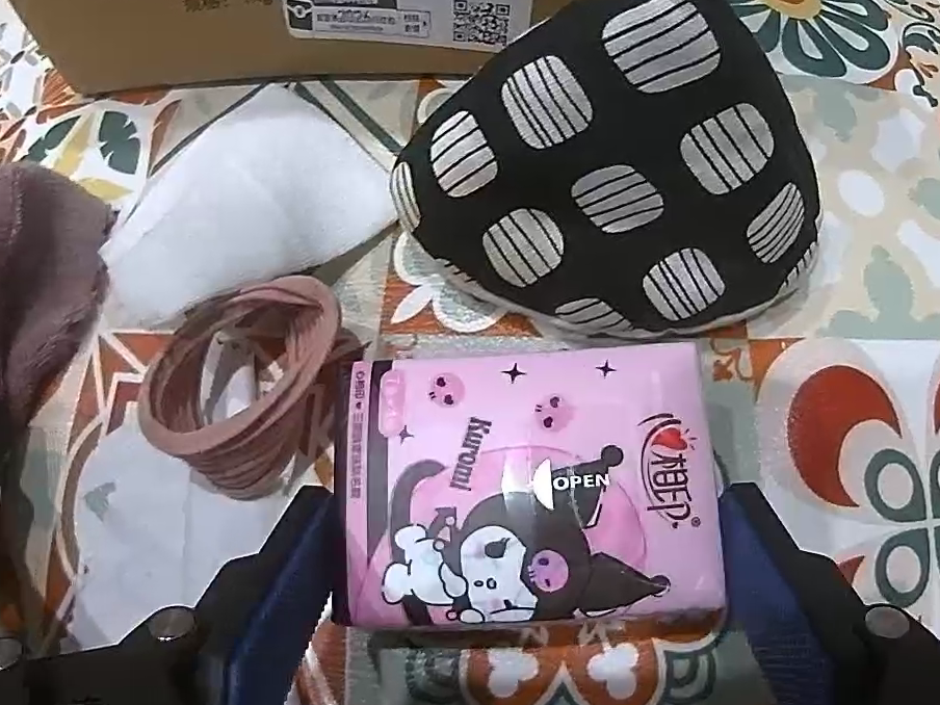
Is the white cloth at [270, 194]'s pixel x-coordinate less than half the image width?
yes
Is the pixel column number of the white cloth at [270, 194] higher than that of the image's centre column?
no
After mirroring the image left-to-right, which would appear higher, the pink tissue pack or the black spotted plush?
the black spotted plush
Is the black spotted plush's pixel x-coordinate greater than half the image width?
yes
